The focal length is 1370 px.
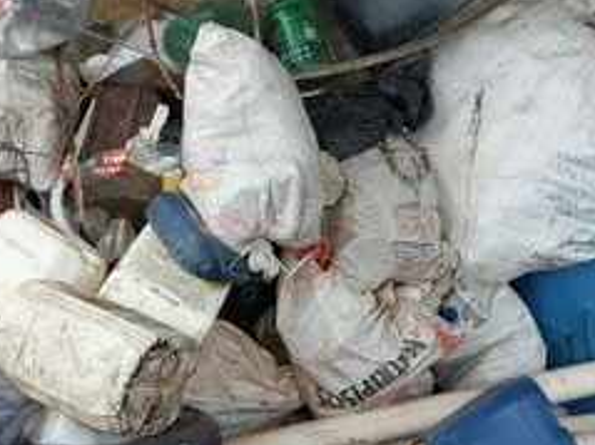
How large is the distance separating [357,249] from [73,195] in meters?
0.92

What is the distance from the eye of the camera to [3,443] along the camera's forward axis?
10.4 ft

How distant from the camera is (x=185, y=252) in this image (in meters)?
3.66

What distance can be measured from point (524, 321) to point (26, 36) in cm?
179

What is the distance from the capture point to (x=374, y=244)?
3.95 meters

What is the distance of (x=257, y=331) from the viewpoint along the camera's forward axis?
13.6ft

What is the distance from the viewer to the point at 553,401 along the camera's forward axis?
4.11 m

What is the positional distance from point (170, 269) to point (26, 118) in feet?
3.10

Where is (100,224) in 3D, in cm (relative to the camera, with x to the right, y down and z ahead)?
(-60, 0, 426)

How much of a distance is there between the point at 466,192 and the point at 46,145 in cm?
132

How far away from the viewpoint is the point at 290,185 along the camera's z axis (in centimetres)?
364

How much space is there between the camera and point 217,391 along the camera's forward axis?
12.5 ft

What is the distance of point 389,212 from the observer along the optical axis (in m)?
4.03

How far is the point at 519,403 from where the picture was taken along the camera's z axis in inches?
147

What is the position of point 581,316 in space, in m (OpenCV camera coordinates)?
(0.89, 0.30, 4.28)

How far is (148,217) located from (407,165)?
83 cm

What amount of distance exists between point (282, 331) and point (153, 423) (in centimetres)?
70

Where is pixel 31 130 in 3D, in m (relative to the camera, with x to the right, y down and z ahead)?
(-0.83, -0.29, 4.32)
